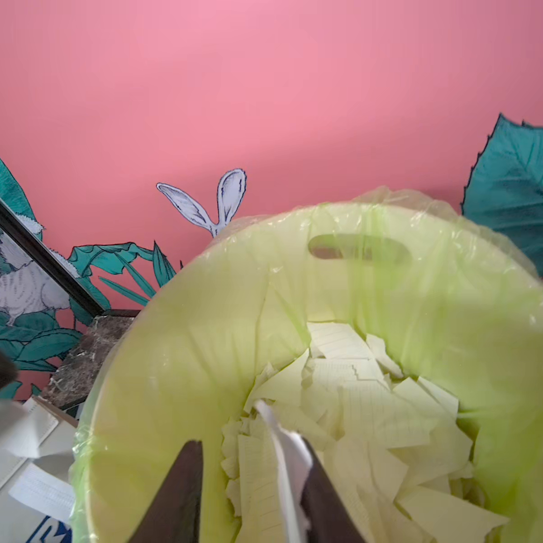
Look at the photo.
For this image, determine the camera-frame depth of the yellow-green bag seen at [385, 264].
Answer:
9.9 inches.
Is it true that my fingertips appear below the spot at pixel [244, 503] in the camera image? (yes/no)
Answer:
No.
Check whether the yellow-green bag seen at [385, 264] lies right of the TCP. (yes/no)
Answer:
Yes.
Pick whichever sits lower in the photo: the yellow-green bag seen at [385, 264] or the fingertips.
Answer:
The fingertips.
